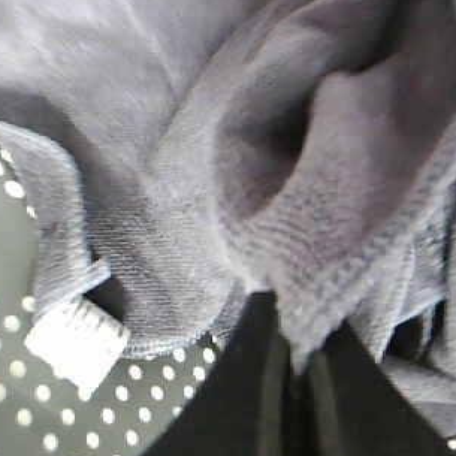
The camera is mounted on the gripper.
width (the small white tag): 0.025 m
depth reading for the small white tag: 0.220 m
